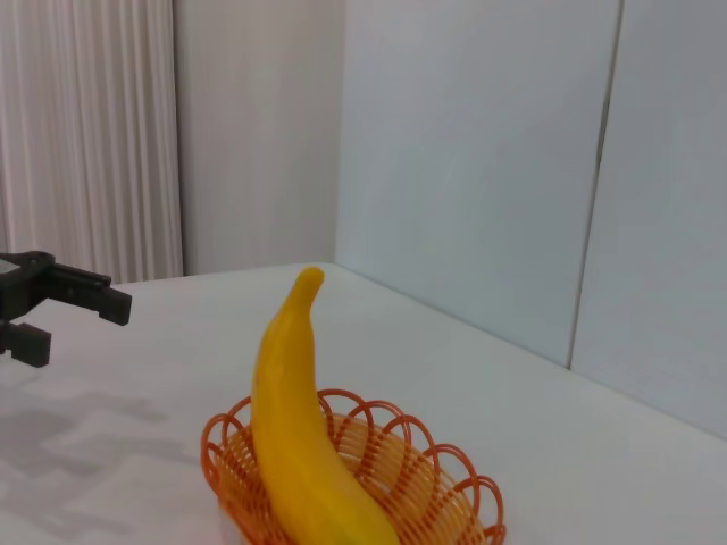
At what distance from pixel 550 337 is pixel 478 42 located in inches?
11.14

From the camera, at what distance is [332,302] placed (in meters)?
0.763

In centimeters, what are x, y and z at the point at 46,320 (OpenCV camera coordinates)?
(-31.1, 4.5, 66.5)

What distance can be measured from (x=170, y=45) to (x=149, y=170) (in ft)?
1.029

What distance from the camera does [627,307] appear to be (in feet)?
1.837

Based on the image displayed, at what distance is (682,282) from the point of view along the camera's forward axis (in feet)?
1.702

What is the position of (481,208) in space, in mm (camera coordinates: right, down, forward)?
(108, -65, 677)

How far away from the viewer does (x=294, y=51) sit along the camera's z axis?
1274 mm

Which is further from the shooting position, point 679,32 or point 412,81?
point 412,81

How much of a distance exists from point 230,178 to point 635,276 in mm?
1179

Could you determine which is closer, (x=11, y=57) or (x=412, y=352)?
(x=412, y=352)

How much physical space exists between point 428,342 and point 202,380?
0.220 m

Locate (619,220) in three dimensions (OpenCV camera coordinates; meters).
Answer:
(0.199, -0.043, 0.553)

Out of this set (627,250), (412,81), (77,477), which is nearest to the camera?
(77,477)

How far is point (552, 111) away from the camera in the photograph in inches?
23.28

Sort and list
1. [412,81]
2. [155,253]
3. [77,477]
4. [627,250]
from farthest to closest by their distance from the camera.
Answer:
[155,253] → [412,81] → [627,250] → [77,477]

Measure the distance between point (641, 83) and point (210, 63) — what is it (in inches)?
49.32

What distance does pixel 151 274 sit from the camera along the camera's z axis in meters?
1.857

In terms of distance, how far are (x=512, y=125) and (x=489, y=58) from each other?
68 millimetres

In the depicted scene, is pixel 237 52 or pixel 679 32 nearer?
pixel 679 32

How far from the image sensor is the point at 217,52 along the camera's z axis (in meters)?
1.548

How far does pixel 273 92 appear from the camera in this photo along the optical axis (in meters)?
1.357

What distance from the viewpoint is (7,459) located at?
43.2 centimetres
